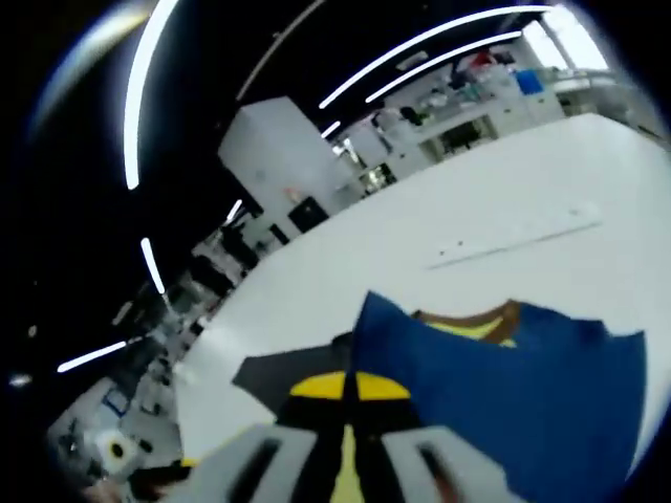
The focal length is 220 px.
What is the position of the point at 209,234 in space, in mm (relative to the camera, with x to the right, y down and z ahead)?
(-3760, -1007, 5158)

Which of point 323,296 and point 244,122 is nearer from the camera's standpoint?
point 323,296

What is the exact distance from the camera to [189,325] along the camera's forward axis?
4.510 meters

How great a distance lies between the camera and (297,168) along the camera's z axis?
247.7 centimetres

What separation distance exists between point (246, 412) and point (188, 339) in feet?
18.914

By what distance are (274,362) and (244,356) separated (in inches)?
6.91

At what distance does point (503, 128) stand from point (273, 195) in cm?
288.7

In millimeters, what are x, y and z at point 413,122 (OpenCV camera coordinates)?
(1537, -3377, 3986)

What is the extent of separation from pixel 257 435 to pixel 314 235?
44.10 inches

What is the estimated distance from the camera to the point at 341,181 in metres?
2.487

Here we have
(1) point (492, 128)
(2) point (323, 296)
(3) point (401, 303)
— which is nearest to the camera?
(3) point (401, 303)

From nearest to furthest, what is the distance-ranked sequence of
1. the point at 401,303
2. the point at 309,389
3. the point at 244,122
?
the point at 309,389
the point at 401,303
the point at 244,122

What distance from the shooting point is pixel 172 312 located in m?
4.335

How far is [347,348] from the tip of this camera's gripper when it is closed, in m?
0.175

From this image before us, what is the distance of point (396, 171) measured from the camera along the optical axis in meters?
2.046

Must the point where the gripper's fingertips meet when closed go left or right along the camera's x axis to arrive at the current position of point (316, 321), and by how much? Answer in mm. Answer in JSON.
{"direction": "left", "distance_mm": 71}

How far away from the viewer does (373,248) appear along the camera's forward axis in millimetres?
522

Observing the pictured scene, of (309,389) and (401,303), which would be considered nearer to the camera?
(309,389)

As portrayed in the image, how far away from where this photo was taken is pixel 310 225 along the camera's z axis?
2.632 metres

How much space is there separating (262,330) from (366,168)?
2.182m

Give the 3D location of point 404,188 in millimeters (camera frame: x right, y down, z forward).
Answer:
(220, -312, 770)

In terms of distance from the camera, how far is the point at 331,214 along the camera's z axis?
2.740 meters

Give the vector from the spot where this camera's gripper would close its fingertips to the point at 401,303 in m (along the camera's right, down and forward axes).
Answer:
(0.070, -0.007, 0.188)

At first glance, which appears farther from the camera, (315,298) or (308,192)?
(308,192)

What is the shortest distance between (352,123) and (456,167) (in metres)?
5.987

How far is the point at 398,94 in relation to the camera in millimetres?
4511

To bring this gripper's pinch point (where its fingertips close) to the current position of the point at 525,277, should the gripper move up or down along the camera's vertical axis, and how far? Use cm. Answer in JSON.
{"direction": "up", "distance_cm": 4.8}
